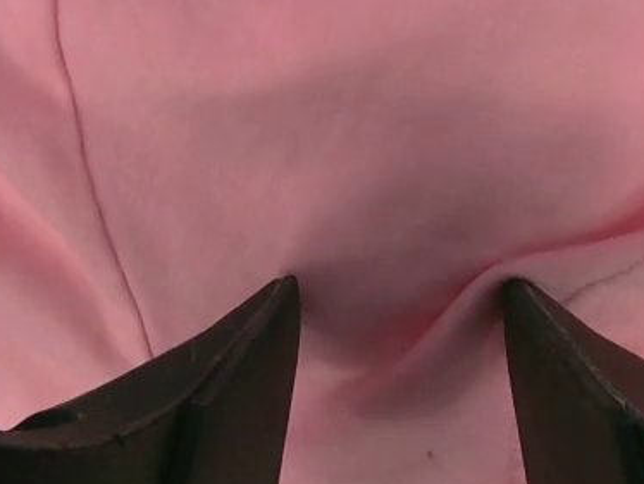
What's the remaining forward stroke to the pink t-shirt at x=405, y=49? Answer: 0.03 meters in the pointing direction.
